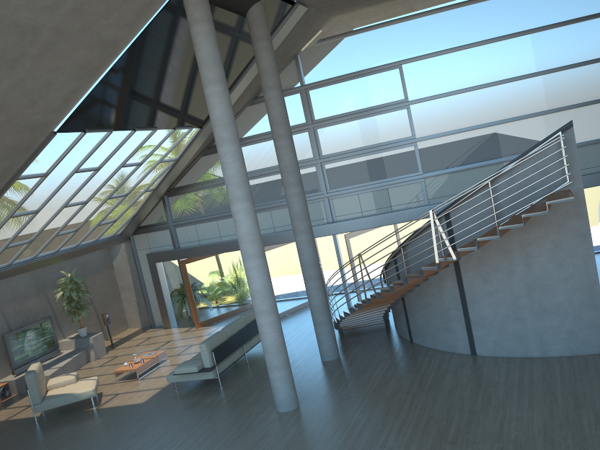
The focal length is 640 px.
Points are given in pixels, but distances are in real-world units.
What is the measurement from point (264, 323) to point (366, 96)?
7.38 meters

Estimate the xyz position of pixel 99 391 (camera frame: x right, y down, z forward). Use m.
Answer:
(-4.33, 3.59, 13.95)

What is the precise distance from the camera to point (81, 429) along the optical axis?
11716mm

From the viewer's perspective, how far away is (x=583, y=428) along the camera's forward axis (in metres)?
7.59

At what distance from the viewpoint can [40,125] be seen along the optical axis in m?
10.6

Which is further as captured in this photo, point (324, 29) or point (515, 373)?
point (324, 29)

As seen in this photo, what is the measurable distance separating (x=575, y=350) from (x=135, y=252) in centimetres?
1337

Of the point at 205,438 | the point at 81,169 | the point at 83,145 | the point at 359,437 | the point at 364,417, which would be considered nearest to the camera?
the point at 359,437

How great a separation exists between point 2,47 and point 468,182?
1044 centimetres

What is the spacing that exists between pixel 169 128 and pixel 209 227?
415 centimetres

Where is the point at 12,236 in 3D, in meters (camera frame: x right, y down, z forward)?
(-5.97, 0.23, 13.53)

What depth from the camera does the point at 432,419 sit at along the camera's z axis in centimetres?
881

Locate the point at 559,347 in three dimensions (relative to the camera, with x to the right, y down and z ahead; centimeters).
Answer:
(413, 195, 999)

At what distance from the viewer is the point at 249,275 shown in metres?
10.2

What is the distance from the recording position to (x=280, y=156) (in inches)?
479

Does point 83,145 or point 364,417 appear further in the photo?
point 83,145

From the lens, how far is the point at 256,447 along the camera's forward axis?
30.2 ft

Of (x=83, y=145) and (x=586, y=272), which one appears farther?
(x=83, y=145)

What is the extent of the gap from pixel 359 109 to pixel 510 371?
786 centimetres

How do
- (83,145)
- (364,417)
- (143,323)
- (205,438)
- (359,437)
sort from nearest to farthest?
1. (359,437)
2. (364,417)
3. (205,438)
4. (83,145)
5. (143,323)

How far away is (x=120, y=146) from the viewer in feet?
43.4

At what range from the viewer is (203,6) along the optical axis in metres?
9.79

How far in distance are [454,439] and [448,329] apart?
11.1 ft
